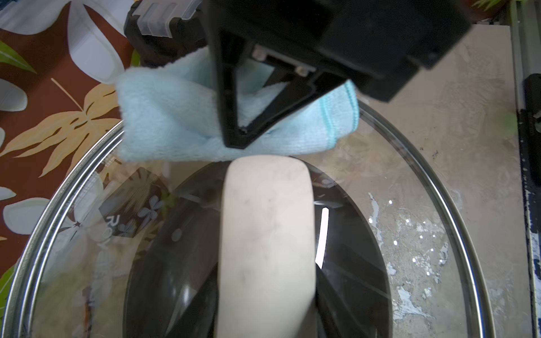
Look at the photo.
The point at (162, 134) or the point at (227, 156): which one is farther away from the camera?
The point at (227, 156)

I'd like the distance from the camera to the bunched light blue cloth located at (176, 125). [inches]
4.3 in

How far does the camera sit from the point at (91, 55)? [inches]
14.6 in

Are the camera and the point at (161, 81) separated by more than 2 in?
Yes

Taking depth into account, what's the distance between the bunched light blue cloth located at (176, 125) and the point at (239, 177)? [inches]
2.2 in

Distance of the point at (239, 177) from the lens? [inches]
3.2 in

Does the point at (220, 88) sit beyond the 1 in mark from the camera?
Yes

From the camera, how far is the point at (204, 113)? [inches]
4.1 in

